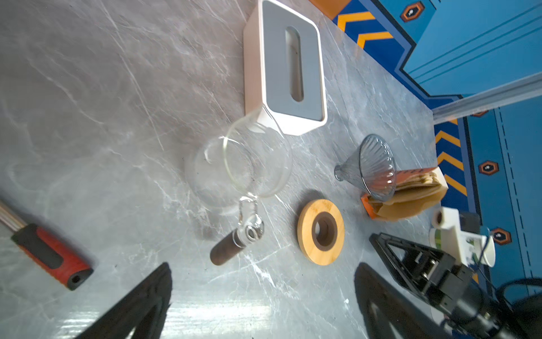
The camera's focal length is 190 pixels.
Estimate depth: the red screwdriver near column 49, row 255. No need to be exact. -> about 168 mm
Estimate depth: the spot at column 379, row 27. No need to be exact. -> about 499 mm
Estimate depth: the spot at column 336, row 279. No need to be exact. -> about 355 mm
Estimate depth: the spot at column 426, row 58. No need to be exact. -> about 558 mm
